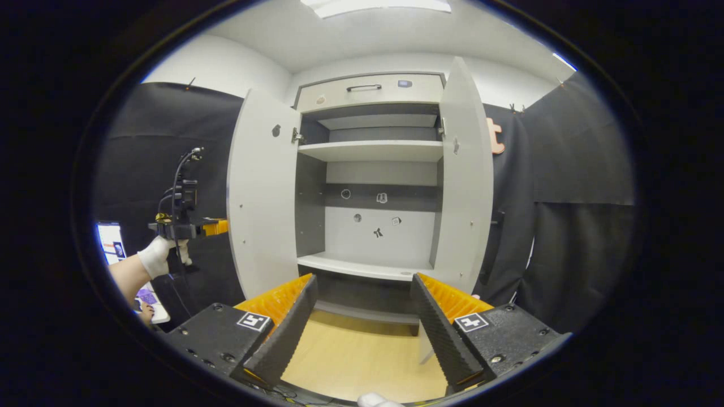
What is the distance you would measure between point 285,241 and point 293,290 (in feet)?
1.533

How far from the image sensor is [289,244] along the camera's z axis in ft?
1.833

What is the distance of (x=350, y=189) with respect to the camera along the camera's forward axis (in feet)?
2.799

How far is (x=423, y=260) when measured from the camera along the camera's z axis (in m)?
0.793

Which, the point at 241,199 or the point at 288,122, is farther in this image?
the point at 288,122

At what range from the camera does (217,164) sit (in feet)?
2.517

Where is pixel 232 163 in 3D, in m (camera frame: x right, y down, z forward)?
(-0.295, -0.115, 0.319)

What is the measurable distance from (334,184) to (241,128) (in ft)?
1.877

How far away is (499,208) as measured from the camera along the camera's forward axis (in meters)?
0.862

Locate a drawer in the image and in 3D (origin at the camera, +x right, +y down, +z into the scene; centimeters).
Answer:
(367, 90), at (1.7, -43.9, 48.1)

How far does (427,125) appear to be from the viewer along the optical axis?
65.6 cm

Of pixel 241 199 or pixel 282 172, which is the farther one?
pixel 282 172

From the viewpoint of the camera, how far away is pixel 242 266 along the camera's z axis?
358mm

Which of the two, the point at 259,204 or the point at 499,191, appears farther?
the point at 499,191

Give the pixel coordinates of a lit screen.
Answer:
(112, 243)

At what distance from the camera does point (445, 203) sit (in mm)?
439

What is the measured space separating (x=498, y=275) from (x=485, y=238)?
107.1cm

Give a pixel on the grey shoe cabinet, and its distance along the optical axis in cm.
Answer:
(370,150), 55.4 cm

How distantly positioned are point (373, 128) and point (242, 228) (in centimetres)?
70.0

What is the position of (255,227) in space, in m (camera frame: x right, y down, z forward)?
(-0.280, 0.058, 0.411)
